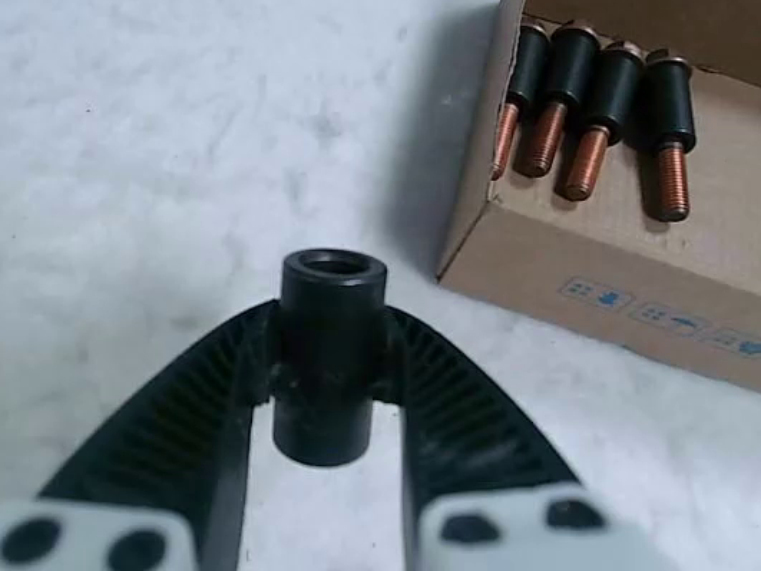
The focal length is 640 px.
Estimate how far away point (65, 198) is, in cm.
21.1
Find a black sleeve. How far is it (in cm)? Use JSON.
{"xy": [328, 347], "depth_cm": 12.3}
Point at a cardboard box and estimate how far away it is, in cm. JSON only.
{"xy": [510, 246], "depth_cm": 18.1}
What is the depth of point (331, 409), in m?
0.13
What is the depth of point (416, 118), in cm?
24.9
